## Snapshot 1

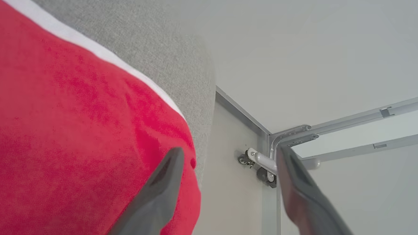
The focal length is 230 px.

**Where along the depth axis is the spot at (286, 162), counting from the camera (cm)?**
About 9.2 cm from the camera.

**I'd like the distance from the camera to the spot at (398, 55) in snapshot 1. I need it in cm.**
About 53.3 cm.

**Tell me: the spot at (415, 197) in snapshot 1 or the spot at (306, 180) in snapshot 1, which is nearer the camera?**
The spot at (306, 180) in snapshot 1 is the nearer one.

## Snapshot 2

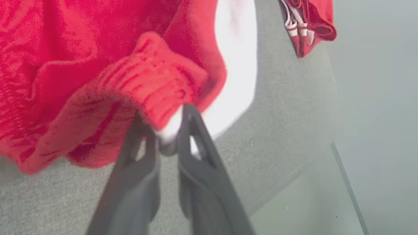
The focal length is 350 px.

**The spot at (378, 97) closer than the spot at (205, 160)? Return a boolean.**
false

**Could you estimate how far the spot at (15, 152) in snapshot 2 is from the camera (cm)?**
Maybe 15.3 cm.

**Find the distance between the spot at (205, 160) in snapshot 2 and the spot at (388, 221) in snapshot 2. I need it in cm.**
143.9 cm

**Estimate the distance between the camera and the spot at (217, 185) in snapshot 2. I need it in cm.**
Approximately 8.0 cm.

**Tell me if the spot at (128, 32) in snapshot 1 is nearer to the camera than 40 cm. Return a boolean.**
true

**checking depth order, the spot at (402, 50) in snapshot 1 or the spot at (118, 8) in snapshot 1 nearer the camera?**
The spot at (118, 8) in snapshot 1 sits closer.

